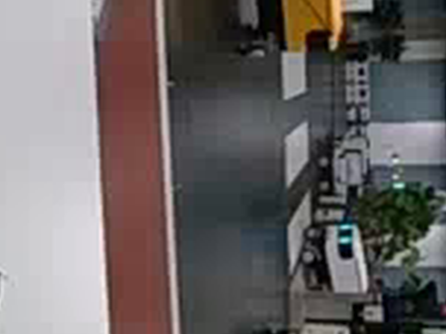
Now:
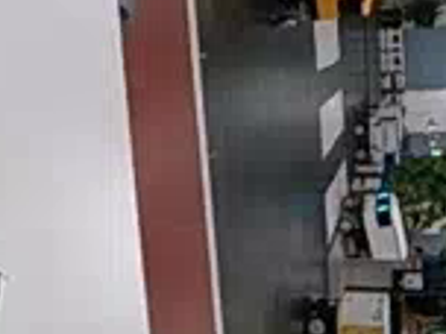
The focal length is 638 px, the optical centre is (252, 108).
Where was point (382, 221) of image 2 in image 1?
[344, 253]
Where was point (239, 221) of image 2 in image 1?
[201, 251]
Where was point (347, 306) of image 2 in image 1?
out of view
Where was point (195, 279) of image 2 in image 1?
[154, 311]
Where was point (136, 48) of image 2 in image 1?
[104, 76]
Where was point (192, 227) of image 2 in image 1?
[153, 257]
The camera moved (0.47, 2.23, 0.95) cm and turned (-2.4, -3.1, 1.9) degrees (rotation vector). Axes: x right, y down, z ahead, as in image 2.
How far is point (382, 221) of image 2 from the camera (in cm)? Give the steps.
Same point in image 1: (344, 253)
Lens distortion: small
Corrected for the turn = (344, 253) rotated by (2.4, 3.1, -1.9) degrees = (383, 223)
Parallax in y = 223 - 221 = 2 px, too small to triangulate
Estimated depth ≈ 733.8 cm
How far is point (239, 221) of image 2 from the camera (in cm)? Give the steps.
Same point in image 1: (201, 251)
Lens distortion: small
Corrected for the turn = (201, 251) rotated by (2.4, 3.1, -1.9) degrees = (240, 224)
Parallax in y = 224 - 221 = 3 px, too small to triangulate
Estimated depth ≈ 376.7 cm
